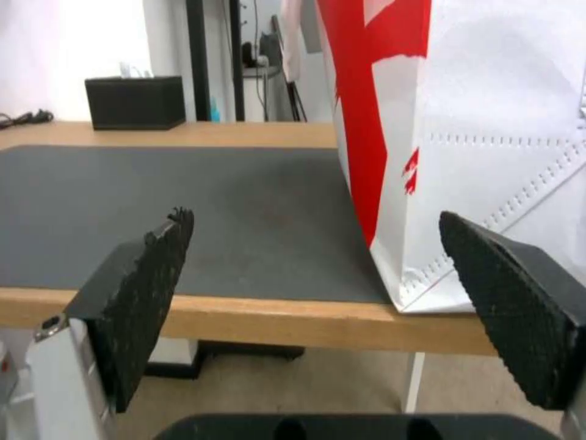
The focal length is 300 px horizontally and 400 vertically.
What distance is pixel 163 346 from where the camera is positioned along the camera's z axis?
3.813 ft

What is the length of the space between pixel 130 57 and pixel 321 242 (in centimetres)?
80.4

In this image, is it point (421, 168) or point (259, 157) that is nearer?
point (421, 168)

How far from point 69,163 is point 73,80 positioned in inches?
18.42

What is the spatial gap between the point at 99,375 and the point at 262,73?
2.035 metres

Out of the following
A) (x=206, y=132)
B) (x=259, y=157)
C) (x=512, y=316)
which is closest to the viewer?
(x=512, y=316)

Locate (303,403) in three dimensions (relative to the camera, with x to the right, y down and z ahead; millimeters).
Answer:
(28, 504, 1091)

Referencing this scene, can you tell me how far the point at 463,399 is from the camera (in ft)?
3.500

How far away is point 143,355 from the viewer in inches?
3.52

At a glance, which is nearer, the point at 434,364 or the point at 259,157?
the point at 259,157

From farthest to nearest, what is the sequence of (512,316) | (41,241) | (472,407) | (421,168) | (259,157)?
1. (472,407)
2. (259,157)
3. (41,241)
4. (421,168)
5. (512,316)

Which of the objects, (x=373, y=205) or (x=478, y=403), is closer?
(x=373, y=205)

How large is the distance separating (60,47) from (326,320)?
1.016 m

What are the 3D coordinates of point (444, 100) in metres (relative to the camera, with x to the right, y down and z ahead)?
(0.105, -0.063, 0.210)

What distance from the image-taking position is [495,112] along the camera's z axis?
0.207 meters

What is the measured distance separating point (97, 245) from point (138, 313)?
0.287 meters

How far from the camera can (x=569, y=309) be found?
74 mm

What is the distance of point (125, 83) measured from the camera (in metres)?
0.740

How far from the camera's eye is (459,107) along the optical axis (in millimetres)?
209

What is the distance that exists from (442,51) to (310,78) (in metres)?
3.004

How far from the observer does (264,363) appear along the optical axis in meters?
1.234

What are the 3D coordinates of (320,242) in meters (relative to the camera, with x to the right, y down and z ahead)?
(0.029, 0.019, 0.338)

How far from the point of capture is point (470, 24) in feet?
0.644
